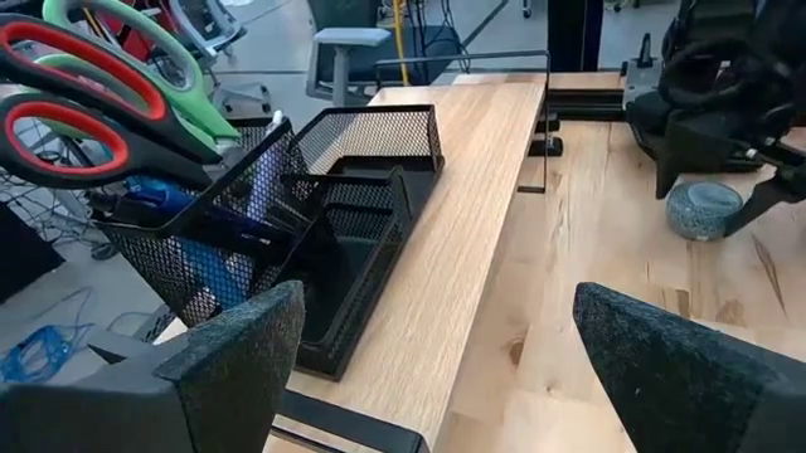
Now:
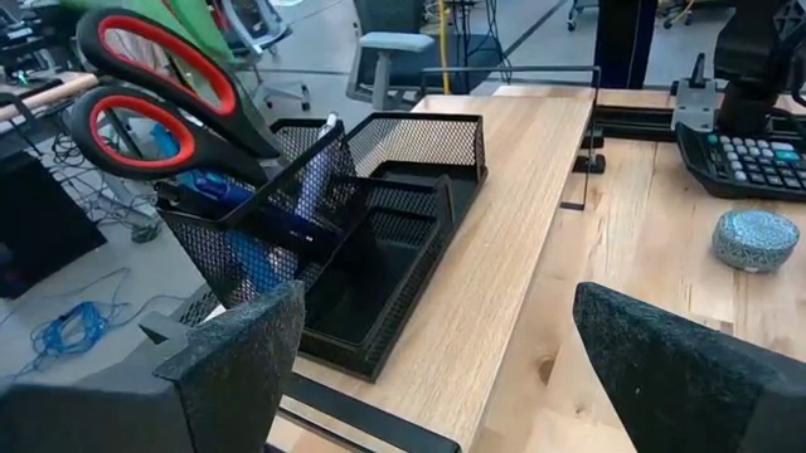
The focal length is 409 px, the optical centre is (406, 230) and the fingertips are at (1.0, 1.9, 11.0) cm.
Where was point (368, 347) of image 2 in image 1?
[330, 346]
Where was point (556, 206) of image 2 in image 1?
[513, 191]
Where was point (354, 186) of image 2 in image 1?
[307, 184]
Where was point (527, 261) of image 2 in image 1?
[486, 246]
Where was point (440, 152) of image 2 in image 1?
[395, 145]
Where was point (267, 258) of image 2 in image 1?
[222, 265]
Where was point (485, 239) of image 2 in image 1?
[445, 228]
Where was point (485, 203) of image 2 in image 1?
[443, 192]
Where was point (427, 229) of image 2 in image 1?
[385, 222]
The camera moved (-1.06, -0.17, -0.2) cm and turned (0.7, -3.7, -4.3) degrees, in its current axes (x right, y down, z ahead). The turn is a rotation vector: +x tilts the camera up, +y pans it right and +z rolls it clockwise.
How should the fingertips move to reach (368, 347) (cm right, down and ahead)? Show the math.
Same point in image 1: (330, 346)
Lens distortion: small
Without the rotation = (330, 346) rotated by (-0.7, 3.7, 4.3) degrees = (348, 345)
Disparity in x = 348 − 368 = -20 px
Pixels from centre = 348 − 406 = -58 px
Depth = (focal length × move right − pixels from centre × move ahead) ÷ disparity = (409 × (-1.06) − (-58) × (-0.2)) ÷ (-20) = (-433.54 − 11.6) ÷ (-20) = -445.14 ÷ (-20) = 22.3 cm
Right of the camera = (x − centre x) × depth ÷ focal length = (368 − 406) × 22.3 ÷ 409 = -2.1 cm
Down from the camera = (y − centre y) × depth ÷ focal length = (347 − 230) × 22.3 ÷ 409 = 6.4 cm
From the fingertips = (right, down, depth) − fingertips = (-2.1, 6.4, 22.3) − (1.0, 1.9, 11.0) = (-3.1, 4.5, 11.3) cm
Between the fingers? no
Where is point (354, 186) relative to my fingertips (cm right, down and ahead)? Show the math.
Same point in image 1: (307, 184)
Lens distortion: small
Without the rotation = (307, 184) rotated by (-0.7, 3.7, 4.3) degrees = (338, 183)
Disparity in x = 338 − 354 = -16 px
Pixels from centre = 338 − 406 = -68 px
Depth = (focal length × move right − pixels from centre × move ahead) ÷ disparity = (409 × (-1.06) − (-68) × (-0.2)) ÷ (-16) = (-433.54 − 13.6) ÷ (-16) = -447.14 ÷ (-16) = 27.9 cm
Right of the camera = (x − centre x) × depth ÷ focal length = (354 − 406) × 27.9 ÷ 409 = -3.5 cm
Down from the camera = (y − centre y) × depth ÷ focal length = (186 − 230) × 27.9 ÷ 409 = -3.0 cm
From the fingertips = (right, down, depth) − fingertips = (-3.5, -3.0, 27.9) − (1.0, 1.9, 11.0) = (-4.5, -4.9, 16.9) cm
Between the fingers? no
